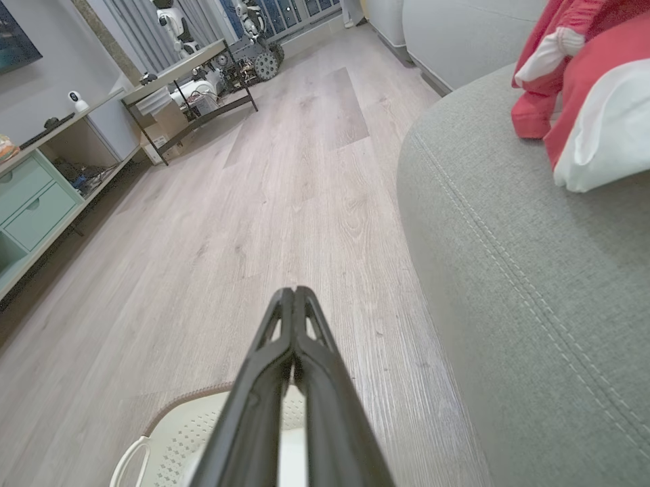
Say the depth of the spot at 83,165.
It's roughly 2.01 metres from the lens.
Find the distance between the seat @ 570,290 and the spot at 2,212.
Just about 1.86 metres.
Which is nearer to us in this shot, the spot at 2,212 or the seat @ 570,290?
The seat @ 570,290, I think.
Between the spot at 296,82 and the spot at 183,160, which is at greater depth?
The spot at 296,82 is more distant.
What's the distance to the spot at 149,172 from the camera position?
Roughly 2.20 metres.
